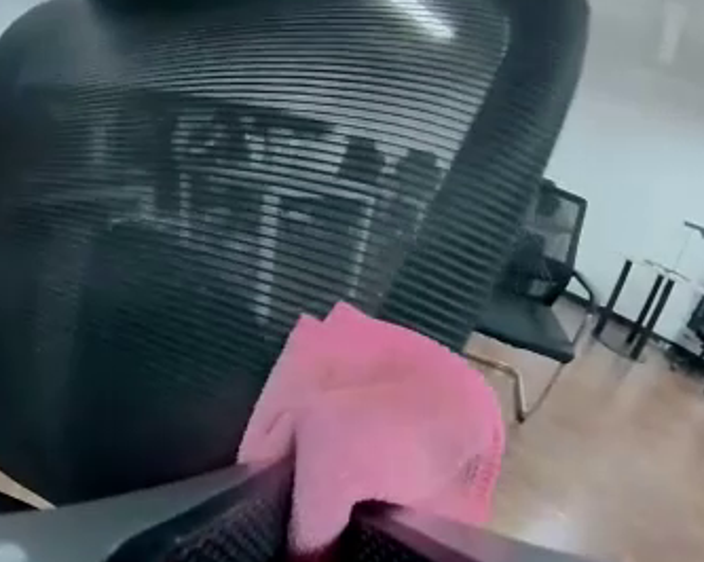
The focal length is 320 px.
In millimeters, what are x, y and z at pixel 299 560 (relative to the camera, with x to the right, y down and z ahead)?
(-15, 87, 76)

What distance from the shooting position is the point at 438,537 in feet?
0.202

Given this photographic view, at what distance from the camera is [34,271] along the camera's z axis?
0.120m

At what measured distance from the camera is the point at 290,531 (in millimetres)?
80

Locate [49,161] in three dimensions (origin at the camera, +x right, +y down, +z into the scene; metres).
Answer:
(-0.150, -0.065, 0.118)

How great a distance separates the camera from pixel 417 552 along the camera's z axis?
56 mm

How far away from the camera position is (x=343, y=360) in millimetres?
111

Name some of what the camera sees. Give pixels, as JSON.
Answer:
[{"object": "pink cloth", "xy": [368, 423]}]

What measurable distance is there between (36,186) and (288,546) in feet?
0.657

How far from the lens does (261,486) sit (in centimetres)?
7.4

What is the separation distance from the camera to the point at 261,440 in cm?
10.0

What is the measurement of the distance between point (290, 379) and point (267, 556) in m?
0.059

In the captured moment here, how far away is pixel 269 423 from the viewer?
10.2 cm
